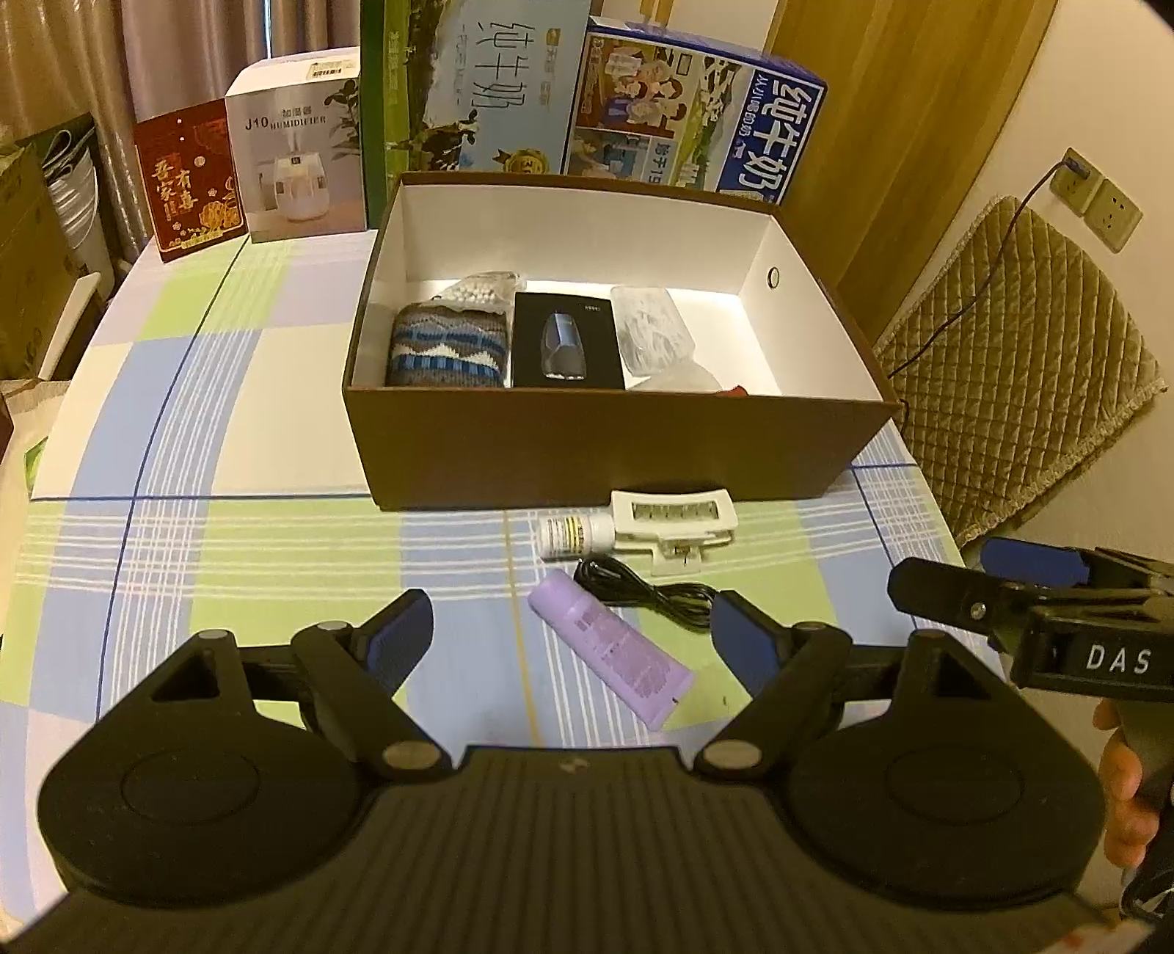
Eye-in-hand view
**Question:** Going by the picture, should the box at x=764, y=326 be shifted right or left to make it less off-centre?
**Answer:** left

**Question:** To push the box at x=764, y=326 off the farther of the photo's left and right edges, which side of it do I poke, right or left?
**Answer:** right

